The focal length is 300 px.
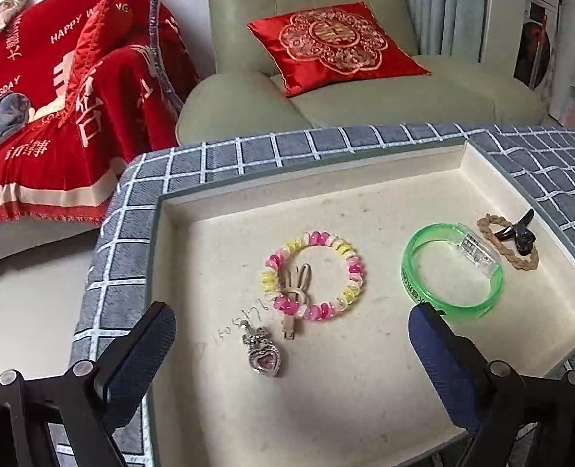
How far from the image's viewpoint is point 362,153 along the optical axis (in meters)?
0.246

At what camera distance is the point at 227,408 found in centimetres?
14.5

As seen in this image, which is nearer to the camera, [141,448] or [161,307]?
[161,307]

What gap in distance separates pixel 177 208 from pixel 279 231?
84mm

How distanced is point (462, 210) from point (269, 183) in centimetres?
16.9

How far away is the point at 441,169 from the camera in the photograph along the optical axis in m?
0.269

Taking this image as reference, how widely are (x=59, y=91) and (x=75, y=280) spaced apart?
0.785 meters

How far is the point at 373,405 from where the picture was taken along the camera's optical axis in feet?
0.458

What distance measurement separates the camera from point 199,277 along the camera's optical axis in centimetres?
20.7

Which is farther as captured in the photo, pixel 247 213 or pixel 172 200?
pixel 247 213

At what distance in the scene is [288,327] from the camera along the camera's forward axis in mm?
173

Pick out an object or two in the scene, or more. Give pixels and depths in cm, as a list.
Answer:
- beige clip (295,294): 18.7 cm
- tray (386,424): 13.2 cm

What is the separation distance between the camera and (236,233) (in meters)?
0.233

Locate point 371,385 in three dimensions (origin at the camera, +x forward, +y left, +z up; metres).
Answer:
(0.147, -0.046, -0.084)

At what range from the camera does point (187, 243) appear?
0.230m

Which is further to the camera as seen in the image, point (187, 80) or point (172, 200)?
point (187, 80)

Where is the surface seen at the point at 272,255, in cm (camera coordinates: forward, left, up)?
(20.2, 1.0, -1.4)

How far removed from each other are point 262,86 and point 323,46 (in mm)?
218
